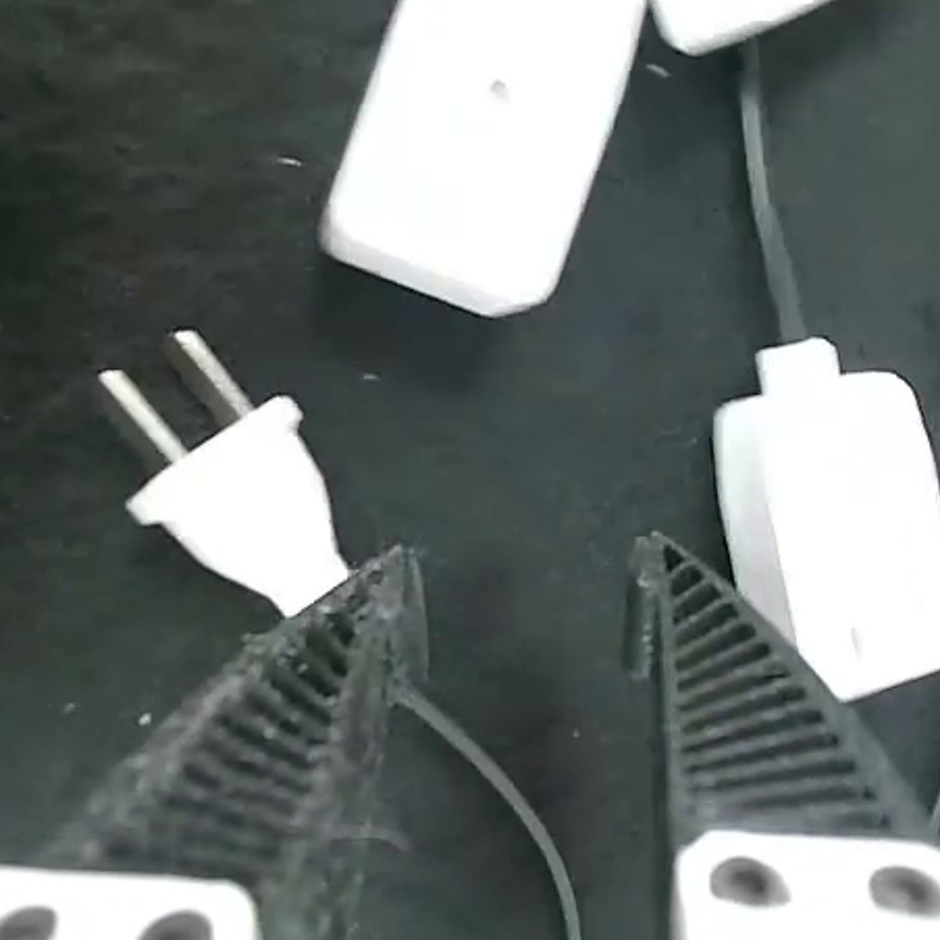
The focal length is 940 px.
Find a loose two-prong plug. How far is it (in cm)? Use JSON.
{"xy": [242, 504], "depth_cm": 13.0}
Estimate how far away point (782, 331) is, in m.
0.154
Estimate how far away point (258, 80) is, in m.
0.130
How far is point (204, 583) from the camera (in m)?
0.138
